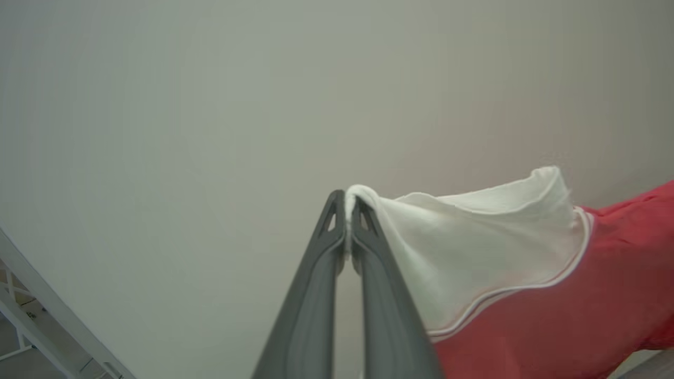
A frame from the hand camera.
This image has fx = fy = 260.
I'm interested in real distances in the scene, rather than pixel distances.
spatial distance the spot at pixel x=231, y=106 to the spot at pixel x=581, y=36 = 35.2 cm
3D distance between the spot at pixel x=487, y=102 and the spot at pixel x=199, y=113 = 28.5 cm
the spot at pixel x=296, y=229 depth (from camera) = 29.0 cm
